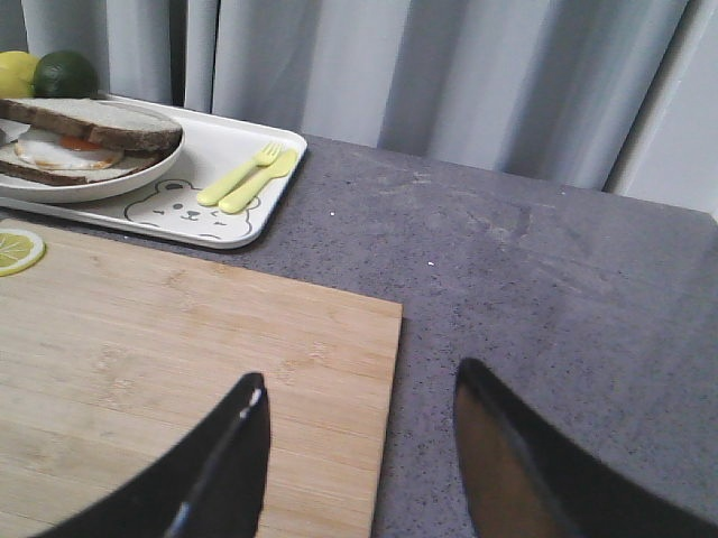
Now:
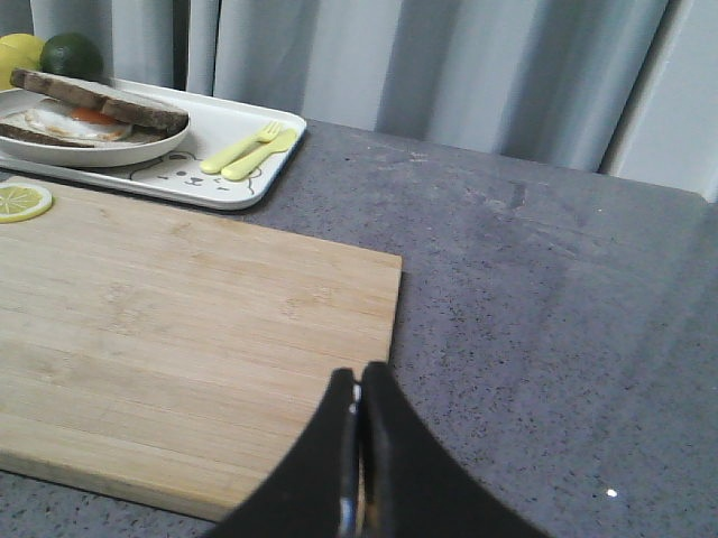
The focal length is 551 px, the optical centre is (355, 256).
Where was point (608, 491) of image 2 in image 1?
out of view
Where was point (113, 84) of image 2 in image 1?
[107, 102]
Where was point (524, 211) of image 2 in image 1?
[529, 240]
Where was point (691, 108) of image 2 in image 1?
[703, 128]
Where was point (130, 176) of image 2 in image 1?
[125, 211]
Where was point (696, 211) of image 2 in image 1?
[705, 235]
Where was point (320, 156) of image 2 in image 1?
[320, 179]
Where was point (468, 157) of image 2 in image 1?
[472, 176]
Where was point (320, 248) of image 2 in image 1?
[318, 296]
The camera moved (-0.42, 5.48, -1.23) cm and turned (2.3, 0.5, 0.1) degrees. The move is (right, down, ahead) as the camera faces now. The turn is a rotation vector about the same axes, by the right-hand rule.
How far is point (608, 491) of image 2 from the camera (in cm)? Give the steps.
Match in image 1: out of view, so can't triangulate
Estimated depth ≈ 30.1 cm
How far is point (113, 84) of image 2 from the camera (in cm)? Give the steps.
Match in image 1: (107, 102)
Lens distortion: small
Corrected for the turn = (107, 102) rotated by (-2.3, -0.5, -0.1) degrees = (104, 125)
Disparity in y = 125 - 84 = 41 px
Pixels from centre = 125 - 256 = -131 px
Depth = (focal length × move down - pixels from centre × move ahead) / disparity = (551 × 5.48 - (-131) × (-1.23)) / 41 = (3019.48 - 161.13) / 41 = 2858.35 / 41 = 69.7 cm
